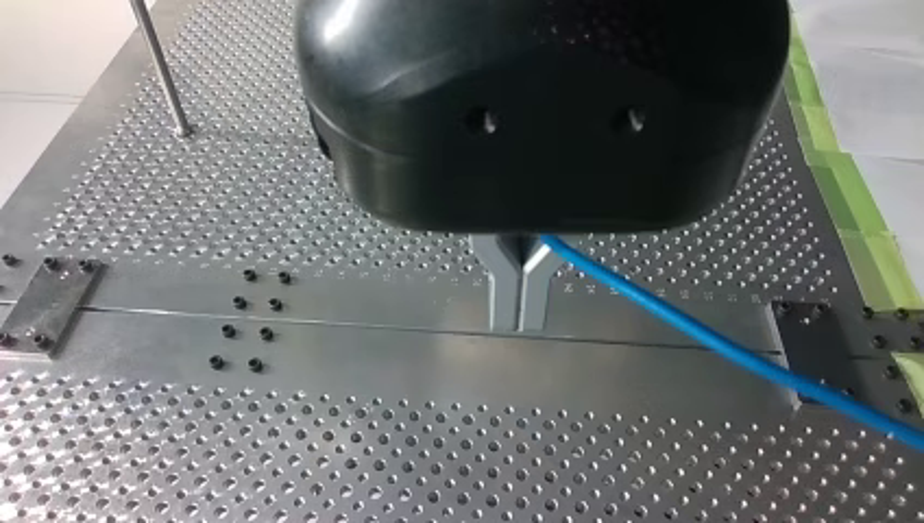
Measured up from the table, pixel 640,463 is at 0.0 centimetres.
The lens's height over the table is 44.0 centimetres.
